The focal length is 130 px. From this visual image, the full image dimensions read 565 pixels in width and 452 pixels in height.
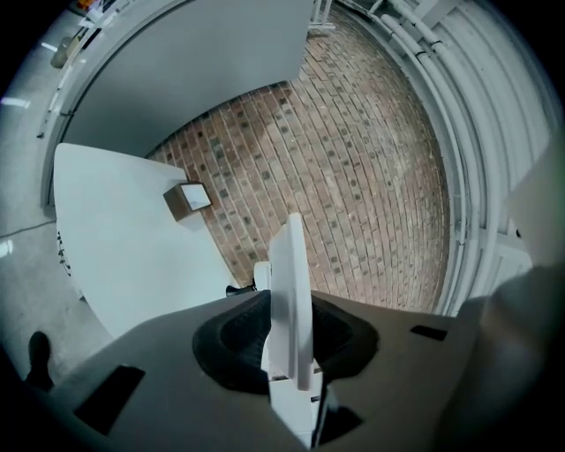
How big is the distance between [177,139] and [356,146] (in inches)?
40.02

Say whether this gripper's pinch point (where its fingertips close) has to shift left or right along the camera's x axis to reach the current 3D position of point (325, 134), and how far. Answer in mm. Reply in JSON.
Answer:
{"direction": "right", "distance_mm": 211}

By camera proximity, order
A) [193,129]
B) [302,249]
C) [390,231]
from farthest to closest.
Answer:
[390,231] > [193,129] > [302,249]

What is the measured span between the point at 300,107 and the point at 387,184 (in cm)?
66.1

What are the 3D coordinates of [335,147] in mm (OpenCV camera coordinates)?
(271, -411, 616)

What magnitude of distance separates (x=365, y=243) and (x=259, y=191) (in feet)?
2.25

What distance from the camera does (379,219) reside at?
0.70 metres

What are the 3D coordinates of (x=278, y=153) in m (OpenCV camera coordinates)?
(-0.025, -0.364, 0.616)

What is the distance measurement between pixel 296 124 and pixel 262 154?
9.38 inches

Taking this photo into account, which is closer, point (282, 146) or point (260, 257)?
point (282, 146)

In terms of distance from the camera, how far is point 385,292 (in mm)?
821

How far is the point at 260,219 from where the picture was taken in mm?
680

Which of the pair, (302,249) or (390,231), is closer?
(302,249)

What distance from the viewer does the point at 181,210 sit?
0.45 meters

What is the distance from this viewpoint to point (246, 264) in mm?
728

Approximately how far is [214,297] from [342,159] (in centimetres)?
92.3

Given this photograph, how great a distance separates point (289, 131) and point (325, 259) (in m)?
0.72

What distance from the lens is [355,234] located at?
0.71 m

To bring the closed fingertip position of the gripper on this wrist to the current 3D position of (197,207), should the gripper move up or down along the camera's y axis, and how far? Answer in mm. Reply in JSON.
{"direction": "up", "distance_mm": 133}

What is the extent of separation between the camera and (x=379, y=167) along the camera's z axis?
25.12 inches

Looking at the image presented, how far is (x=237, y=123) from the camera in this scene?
1.877 ft

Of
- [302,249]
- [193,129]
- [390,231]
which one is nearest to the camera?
[302,249]

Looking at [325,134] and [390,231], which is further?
[390,231]

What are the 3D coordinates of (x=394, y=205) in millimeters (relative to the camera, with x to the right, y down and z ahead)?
(690, -128, 686)

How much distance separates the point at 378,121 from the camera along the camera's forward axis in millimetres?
578

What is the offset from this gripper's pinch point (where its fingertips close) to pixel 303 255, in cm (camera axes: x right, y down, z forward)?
(0.5, -3.3, -2.3)

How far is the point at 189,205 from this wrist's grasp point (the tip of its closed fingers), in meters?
0.53
